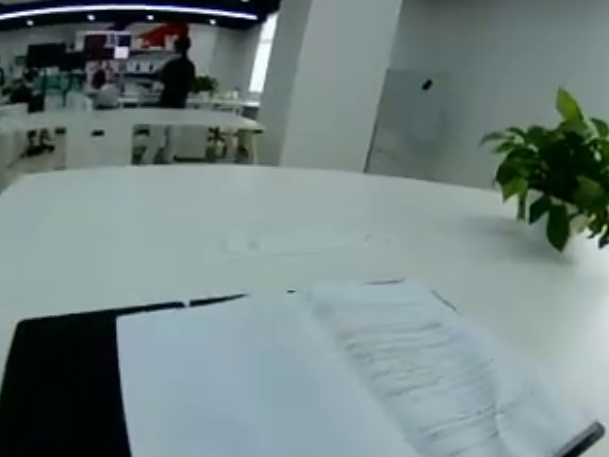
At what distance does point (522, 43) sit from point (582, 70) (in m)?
0.599

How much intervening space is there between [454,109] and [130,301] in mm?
3350

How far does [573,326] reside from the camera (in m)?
0.479

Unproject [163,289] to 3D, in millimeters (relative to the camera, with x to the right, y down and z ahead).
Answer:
(-157, 62, 431)

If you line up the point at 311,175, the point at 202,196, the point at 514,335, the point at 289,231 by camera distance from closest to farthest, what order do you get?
the point at 514,335 → the point at 289,231 → the point at 202,196 → the point at 311,175

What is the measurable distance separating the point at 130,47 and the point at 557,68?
181.74 inches

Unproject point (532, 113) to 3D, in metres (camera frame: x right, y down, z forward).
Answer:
(1.578, -0.905, 2.537)

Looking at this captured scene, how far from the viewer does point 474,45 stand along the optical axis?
3.034 meters

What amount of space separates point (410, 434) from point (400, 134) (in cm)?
358.3

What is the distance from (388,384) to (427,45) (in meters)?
3.899

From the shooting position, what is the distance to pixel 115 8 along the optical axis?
5.641m

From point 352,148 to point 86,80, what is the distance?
3.424 m

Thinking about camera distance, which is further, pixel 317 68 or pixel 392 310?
pixel 317 68

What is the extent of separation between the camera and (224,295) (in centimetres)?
43.5

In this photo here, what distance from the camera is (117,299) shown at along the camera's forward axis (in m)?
0.399

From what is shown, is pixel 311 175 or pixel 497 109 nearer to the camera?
pixel 311 175

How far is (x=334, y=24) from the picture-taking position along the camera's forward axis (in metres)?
2.708

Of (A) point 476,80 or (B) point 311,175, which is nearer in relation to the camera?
(B) point 311,175

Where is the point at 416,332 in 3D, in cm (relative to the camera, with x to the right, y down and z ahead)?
(11.2, 10.3, 39.0)

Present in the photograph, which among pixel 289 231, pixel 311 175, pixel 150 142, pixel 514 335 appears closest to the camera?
pixel 514 335

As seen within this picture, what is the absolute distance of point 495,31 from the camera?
2835 mm

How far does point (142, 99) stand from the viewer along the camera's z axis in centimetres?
421.0

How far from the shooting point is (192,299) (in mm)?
420
